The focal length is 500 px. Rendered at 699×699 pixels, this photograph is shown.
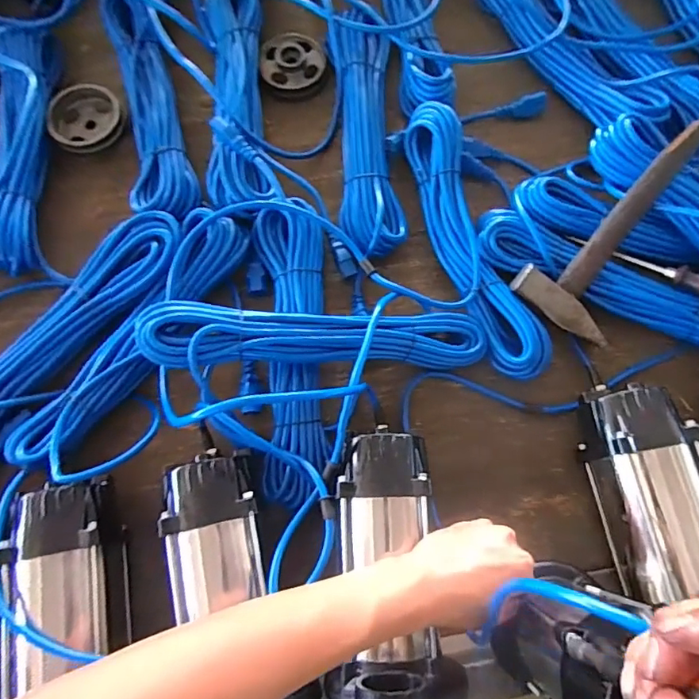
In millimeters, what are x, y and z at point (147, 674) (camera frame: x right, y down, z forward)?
(-108, 174, 269)

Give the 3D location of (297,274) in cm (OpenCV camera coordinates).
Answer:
(-5.8, -8.5, 57.9)

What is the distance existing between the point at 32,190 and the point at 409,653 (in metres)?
0.667

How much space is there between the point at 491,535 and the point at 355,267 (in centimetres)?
33.3

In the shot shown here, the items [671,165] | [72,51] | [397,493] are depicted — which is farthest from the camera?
[72,51]

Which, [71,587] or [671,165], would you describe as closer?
[71,587]

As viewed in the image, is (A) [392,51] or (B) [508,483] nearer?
(B) [508,483]

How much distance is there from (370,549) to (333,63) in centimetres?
59.8

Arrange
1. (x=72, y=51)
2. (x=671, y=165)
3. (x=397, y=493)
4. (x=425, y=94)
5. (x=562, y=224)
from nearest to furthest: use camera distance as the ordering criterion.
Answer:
(x=397, y=493), (x=671, y=165), (x=562, y=224), (x=425, y=94), (x=72, y=51)

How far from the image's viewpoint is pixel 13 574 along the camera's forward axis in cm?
44.7

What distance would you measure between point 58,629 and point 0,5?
810mm

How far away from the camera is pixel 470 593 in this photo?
37.4 cm

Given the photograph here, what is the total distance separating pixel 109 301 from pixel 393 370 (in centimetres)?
32.7

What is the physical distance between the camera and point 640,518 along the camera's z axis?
17.88 inches

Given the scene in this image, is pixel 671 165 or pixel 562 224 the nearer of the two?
pixel 671 165

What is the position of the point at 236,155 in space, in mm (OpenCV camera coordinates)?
(-132, -229, 606)

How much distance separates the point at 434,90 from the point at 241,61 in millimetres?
248

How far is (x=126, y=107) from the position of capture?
26.22 inches

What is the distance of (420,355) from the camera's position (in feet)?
1.781

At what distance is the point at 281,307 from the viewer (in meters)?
0.568

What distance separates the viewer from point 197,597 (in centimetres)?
44.3

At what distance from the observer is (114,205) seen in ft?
2.285

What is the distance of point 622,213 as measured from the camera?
529 mm
